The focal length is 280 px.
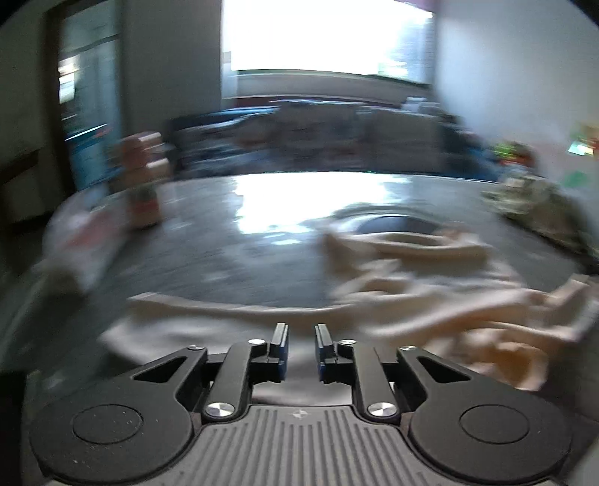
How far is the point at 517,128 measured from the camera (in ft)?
4.876

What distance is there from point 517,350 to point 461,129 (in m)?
2.502

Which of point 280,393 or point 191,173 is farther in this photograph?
point 191,173

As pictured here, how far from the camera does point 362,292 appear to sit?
28.6 cm

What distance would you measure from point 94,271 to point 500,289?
51.0cm

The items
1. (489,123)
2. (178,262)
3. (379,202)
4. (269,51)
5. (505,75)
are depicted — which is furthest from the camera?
(269,51)

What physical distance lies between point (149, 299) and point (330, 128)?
172.4 cm

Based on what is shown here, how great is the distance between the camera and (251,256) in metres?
0.346

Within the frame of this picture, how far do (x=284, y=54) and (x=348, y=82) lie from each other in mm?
688

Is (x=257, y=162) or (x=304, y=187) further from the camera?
(x=257, y=162)

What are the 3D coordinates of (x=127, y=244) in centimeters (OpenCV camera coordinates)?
(-26.5, -2.8, 36.1)

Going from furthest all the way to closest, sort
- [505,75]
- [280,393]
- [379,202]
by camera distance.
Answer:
[505,75] → [379,202] → [280,393]

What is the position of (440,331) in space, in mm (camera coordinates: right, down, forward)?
(131, 65, 234)

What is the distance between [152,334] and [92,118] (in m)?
4.235

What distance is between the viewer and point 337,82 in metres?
2.245

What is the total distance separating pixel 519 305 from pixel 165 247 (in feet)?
1.546

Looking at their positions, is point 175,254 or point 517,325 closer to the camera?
point 517,325

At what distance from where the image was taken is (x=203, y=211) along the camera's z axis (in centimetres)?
45.0

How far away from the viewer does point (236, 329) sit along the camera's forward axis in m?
0.250

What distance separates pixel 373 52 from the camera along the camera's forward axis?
7.182 feet

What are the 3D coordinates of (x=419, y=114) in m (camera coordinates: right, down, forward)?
(0.886, -1.130, 1.766)

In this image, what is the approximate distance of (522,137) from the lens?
1.461 m

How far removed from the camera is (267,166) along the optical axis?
1.589 m
